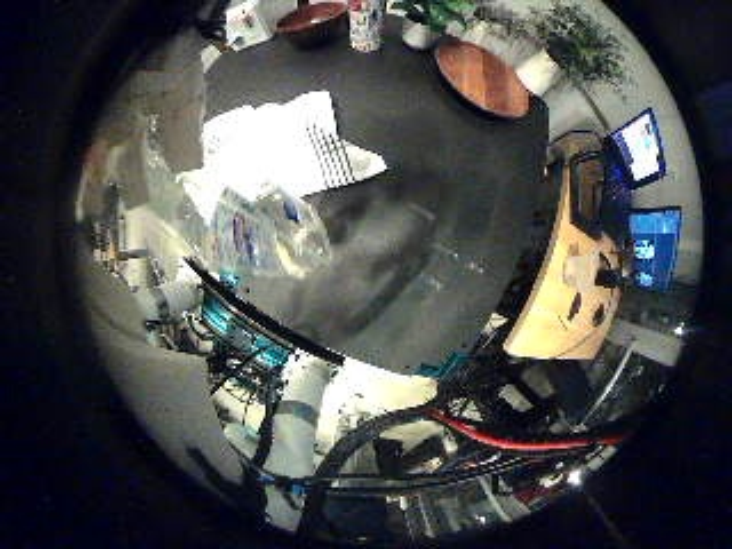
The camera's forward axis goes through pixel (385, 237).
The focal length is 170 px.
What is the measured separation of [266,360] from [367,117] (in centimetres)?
66.7

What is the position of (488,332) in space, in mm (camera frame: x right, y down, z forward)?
(827, 846, 1182)

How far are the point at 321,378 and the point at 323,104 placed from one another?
2.026ft

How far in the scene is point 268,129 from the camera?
219mm

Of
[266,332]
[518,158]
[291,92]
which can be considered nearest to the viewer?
[291,92]

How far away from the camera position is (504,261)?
31.9cm

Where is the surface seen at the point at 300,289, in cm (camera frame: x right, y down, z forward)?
(-16.1, 10.3, 27.9)

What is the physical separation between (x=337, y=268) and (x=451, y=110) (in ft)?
1.276

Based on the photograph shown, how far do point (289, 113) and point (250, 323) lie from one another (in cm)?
50.3

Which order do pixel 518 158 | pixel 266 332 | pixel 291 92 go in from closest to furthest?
pixel 291 92 → pixel 518 158 → pixel 266 332

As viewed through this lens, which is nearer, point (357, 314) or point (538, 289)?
point (357, 314)

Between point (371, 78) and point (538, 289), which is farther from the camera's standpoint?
point (538, 289)

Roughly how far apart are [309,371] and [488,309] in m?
0.460

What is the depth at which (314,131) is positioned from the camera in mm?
225

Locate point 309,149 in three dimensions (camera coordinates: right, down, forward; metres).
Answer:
(-0.126, -0.130, 0.240)

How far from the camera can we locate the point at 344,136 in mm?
282

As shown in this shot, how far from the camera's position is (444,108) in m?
0.301

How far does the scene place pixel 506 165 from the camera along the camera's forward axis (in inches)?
12.45

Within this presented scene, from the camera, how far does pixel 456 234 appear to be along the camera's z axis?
30.6 centimetres

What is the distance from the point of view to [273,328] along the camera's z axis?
371 mm

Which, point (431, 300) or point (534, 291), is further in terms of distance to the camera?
point (534, 291)

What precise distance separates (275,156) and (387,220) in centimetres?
22.0

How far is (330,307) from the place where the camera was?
11.21 inches
